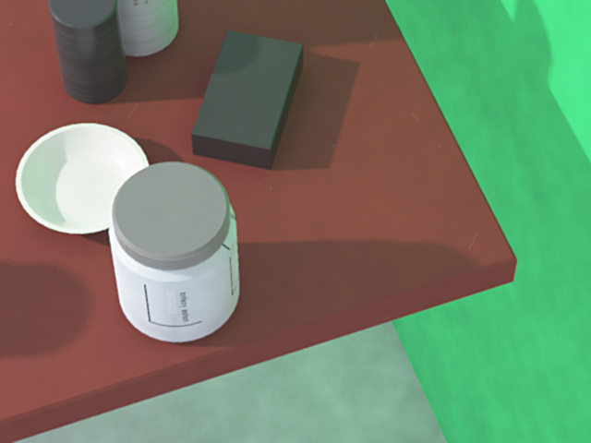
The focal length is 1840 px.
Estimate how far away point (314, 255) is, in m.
1.13
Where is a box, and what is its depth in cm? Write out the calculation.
Location: (247, 100)
Edge pixels: (206, 86), (289, 112)
Span in pixels = √((289 - 206)² + (112 - 86)²) = 87 px
Physical span ≈ 5.5 cm
Depth = focal length × physical span / span in pixels = 1840 × 5.5 / 87 = 116.3 cm
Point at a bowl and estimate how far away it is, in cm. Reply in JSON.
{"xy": [77, 176], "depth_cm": 116.0}
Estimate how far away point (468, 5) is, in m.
1.40
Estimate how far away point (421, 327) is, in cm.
184.8
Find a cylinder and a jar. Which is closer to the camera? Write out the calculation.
Cylinder: pixel (90, 48), depth ≈ 114.6 cm
Jar: pixel (174, 251), depth ≈ 102.2 cm
Comparison: 102.2 < 114.6
Answer: jar
